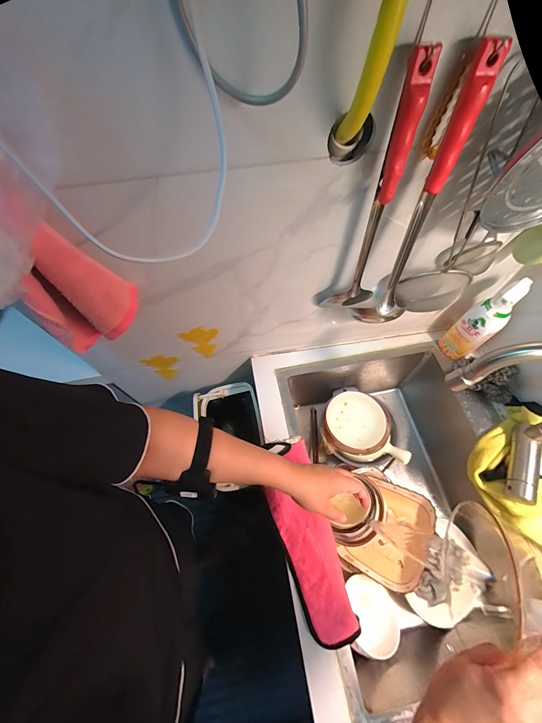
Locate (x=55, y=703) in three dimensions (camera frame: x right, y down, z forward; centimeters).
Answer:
(-13.8, 21.8, 18.3)

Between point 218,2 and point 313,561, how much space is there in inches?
26.62

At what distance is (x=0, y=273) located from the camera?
23.2 cm

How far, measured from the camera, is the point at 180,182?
0.316 m

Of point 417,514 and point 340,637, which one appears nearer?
point 340,637

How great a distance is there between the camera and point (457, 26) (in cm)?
24.2

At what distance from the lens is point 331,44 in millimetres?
237

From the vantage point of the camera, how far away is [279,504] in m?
0.544

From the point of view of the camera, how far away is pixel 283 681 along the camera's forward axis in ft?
3.331

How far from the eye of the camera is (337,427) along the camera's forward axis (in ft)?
2.469

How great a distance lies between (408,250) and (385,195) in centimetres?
10.5

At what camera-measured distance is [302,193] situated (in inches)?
13.74

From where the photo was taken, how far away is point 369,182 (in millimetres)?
352

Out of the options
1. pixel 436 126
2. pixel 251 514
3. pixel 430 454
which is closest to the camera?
pixel 436 126

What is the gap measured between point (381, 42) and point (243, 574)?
1.467 metres

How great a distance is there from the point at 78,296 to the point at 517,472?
2.514 ft

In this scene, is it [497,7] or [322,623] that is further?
[322,623]

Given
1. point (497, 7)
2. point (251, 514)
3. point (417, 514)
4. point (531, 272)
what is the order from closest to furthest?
point (497, 7) → point (531, 272) → point (417, 514) → point (251, 514)

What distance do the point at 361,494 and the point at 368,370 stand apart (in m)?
0.371

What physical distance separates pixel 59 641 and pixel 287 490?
0.827ft

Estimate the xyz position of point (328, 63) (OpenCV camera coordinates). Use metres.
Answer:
(0.049, -0.252, 0.242)

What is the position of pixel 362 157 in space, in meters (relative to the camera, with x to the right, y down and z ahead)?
(0.105, -0.234, 0.328)

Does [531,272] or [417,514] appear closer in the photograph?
[531,272]
